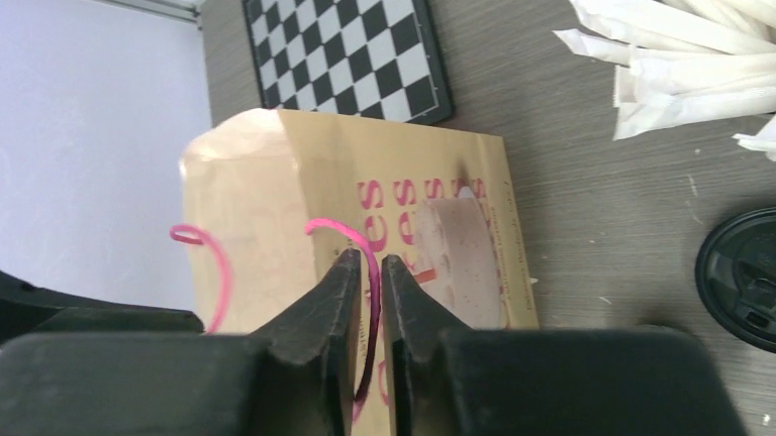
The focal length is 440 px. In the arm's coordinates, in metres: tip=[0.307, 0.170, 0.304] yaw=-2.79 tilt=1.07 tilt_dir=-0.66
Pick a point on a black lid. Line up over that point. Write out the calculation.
Black lid: at (754, 260)
Where the gripper would land: (616, 220)
Error right in the picture: about 0.089 m
Error up in the picture: about -0.021 m
Picture right, in the arm's axes = (cos(yaw), sin(yaw)) = (cos(-2.79), sin(-2.79)) = (-0.939, -0.344)
Picture up, in the arm's axes = (-sin(yaw), cos(yaw)) = (0.344, -0.939)
Move = error right * picture right + error up * picture up = 0.089 * (-0.939, -0.344) + (-0.021) * (0.344, -0.939) = (-0.091, -0.011) m
Goal = tip + move = (0.307, 0.170) + (-0.091, -0.011) = (0.216, 0.159) m
Distance to move = sqrt((-0.091)^2 + (-0.011)^2) = 0.092 m
Lined up before the move (within 0.02 m)? 0.092 >= 0.02, so no
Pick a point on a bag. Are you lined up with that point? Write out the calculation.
Bag: at (287, 167)
Where the gripper would land: (616, 220)
Error right in the picture: about -0.095 m
Error up in the picture: about 0.038 m
Picture right, in the arm's axes = (cos(yaw), sin(yaw)) = (cos(-2.79), sin(-2.79)) = (-0.939, -0.344)
Picture up, in the arm's axes = (-sin(yaw), cos(yaw)) = (0.344, -0.939)
Move = error right * picture right + error up * picture up = -0.095 * (-0.939, -0.344) + 0.038 * (0.344, -0.939) = (0.102, -0.003) m
Goal = tip + move = (0.307, 0.170) + (0.102, -0.003) = (0.409, 0.167) m
Distance to move = sqrt(0.102^2 + (-0.003)^2) = 0.102 m
Lined up (within 0.02 m)? 0.102 >= 0.02, so no
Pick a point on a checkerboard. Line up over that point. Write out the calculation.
Checkerboard: at (347, 57)
Where the gripper would land: (616, 220)
Error right in the picture: about -0.295 m
Error up in the picture: about 0.190 m
Picture right, in the arm's axes = (cos(yaw), sin(yaw)) = (cos(-2.79), sin(-2.79)) = (-0.939, -0.344)
Picture up, in the arm's axes = (-sin(yaw), cos(yaw)) = (0.344, -0.939)
Move = error right * picture right + error up * picture up = -0.295 * (-0.939, -0.344) + 0.190 * (0.344, -0.939) = (0.342, -0.077) m
Goal = tip + move = (0.307, 0.170) + (0.342, -0.077) = (0.649, 0.093) m
Distance to move = sqrt(0.342^2 + (-0.077)^2) = 0.351 m
Lined up before the move (within 0.02 m)? 0.351 >= 0.02, so no
